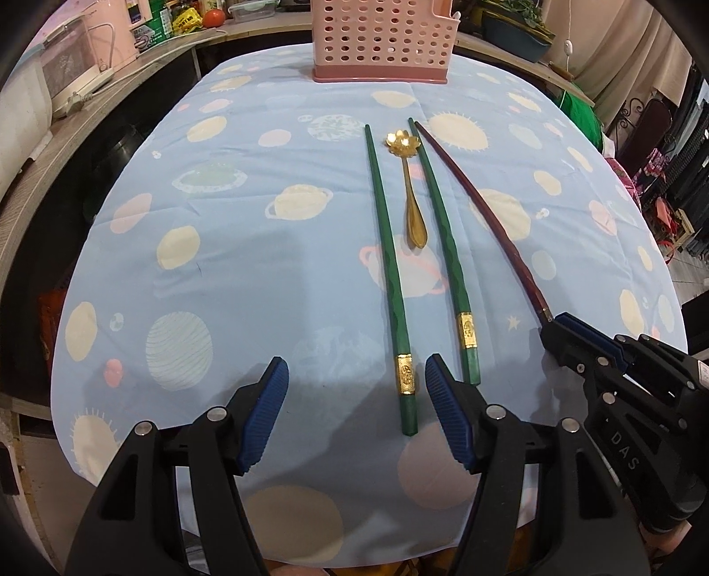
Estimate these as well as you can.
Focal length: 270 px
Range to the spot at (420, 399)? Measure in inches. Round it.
5 inches.
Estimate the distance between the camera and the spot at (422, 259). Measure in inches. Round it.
6 inches.
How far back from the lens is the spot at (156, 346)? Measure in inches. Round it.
5 inches.
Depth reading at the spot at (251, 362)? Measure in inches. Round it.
5 inches.
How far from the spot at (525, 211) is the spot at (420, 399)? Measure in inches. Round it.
7 inches.
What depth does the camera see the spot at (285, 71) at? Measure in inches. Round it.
12 inches.
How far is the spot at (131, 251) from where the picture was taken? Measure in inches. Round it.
6 inches.
